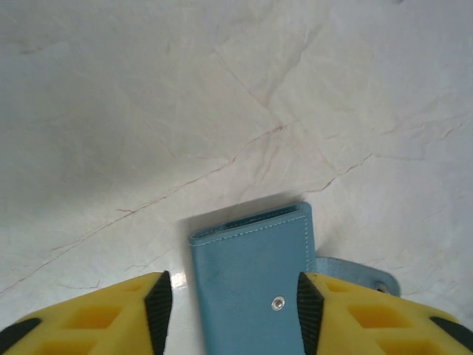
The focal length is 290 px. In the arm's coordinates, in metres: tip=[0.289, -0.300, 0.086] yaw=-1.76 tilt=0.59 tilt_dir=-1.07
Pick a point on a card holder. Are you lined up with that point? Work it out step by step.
Card holder: pixel (247, 281)
Where the gripper would land: (174, 235)
Offset right in the picture ≈ 0.037 m
Offset up in the picture ≈ -0.028 m
Picture right, in the arm's axes = (cos(yaw), sin(yaw)) = (cos(-1.76), sin(-1.76)) = (-0.188, -0.982)
Picture up, in the arm's axes = (-sin(yaw), cos(yaw)) = (0.982, -0.188)
Move = offset right * picture right + offset up * picture up = 0.037 * (-0.188, -0.982) + (-0.028) * (0.982, -0.188) = (-0.034, -0.031) m
Target = tip + move = (0.289, -0.300) + (-0.034, -0.031) = (0.255, -0.331) m
Distance to move = sqrt((-0.034)^2 + (-0.031)^2) = 0.046 m
Lined up (within 0.02 m)? 0.046 >= 0.02, so no
